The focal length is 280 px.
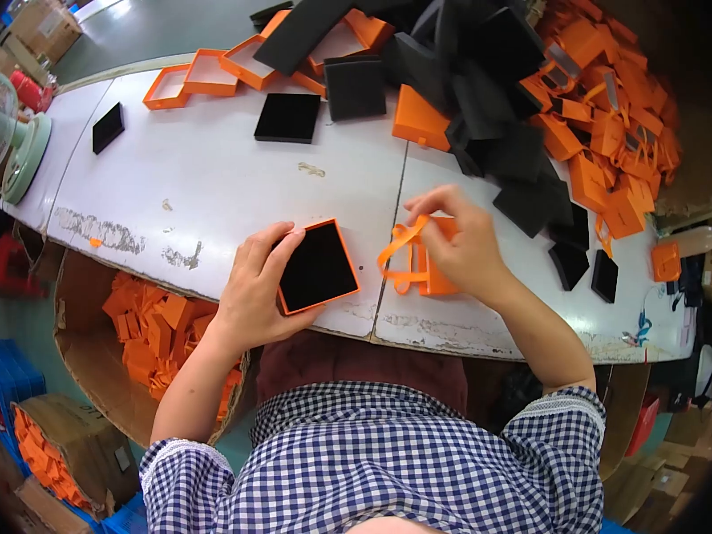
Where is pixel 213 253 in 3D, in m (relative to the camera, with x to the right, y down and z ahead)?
(-0.186, -0.017, 0.323)

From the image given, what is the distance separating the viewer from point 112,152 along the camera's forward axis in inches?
12.38

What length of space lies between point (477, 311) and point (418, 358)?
0.130 metres

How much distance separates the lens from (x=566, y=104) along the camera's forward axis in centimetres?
31.7

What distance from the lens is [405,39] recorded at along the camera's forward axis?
9.88 inches

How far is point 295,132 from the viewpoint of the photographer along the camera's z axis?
375 millimetres

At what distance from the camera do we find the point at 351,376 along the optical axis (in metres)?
0.372

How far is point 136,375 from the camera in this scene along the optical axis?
2.069ft

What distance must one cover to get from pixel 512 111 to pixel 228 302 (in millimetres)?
443

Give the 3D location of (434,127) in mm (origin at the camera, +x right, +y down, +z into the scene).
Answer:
(113, -196, 342)

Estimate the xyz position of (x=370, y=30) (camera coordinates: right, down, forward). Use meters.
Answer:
(0.027, -0.364, 0.304)

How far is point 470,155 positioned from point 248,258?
1.007ft

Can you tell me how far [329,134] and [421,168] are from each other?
0.140m

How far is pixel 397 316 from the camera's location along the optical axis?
0.336 meters

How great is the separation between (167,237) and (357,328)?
288 mm

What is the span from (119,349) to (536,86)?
1.473 metres

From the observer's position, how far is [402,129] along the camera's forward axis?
0.348m

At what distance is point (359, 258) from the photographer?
0.340 m
